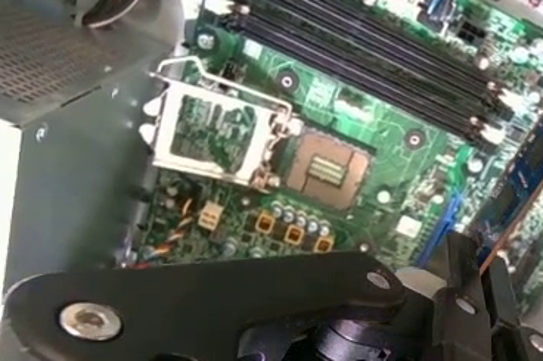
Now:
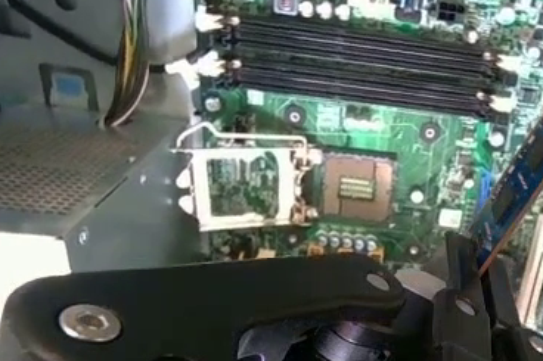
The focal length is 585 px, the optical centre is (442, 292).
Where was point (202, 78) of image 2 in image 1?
[204, 12]
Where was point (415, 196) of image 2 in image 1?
[382, 196]
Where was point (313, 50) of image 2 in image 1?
[327, 24]
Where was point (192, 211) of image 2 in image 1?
[151, 142]
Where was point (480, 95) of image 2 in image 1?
[474, 119]
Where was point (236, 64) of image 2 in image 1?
[245, 9]
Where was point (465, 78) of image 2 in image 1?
[464, 99]
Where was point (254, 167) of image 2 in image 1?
[228, 117]
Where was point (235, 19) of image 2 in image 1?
out of view
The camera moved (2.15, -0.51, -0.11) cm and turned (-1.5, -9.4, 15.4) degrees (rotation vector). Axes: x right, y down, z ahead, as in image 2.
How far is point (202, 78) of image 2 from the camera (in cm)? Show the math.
Same point in image 1: (204, 12)
Lens distortion: small
Without the rotation = (204, 12) rotated by (1.5, 9.4, -15.4) degrees = (244, 68)
Parallax in x = 244 − 202 = 42 px
Pixels from centre = 244 − 442 = -198 px
Depth = (focal length × move right − pixels from centre × move ahead) ÷ parallax = (585 × 2.15 − (-198) × (-0.11)) ÷ 42 = (1257.75 − 21.78) ÷ 42 = 1235.97 ÷ 42 = 29.4 cm
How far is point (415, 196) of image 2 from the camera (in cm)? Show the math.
Same point in image 1: (382, 196)
Lens distortion: small
Without the rotation = (382, 196) rotated by (1.5, 9.4, -15.4) degrees = (452, 188)
Parallax in x = 452 − 415 = 37 px
Pixels from centre = 452 − 442 = 10 px
Depth = (focal length × move right − pixels from centre × move ahead) ÷ parallax = (585 × 2.15 − 10 × (-0.11)) ÷ 37 = (1257.75 − (-1.1)) ÷ 37 = 1258.85 ÷ 37 = 34.0 cm
